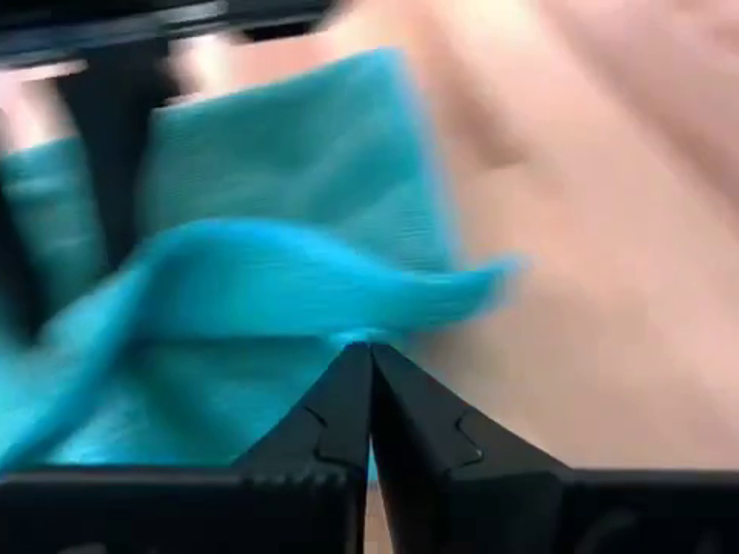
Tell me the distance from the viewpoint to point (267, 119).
0.181 meters.
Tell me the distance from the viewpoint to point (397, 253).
0.157 meters.
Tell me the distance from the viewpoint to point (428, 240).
0.158 meters.
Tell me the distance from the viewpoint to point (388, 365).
0.092 meters.
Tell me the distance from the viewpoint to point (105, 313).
0.136 meters.
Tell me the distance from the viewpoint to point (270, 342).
0.146 meters.
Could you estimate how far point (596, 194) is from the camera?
0.163 meters.
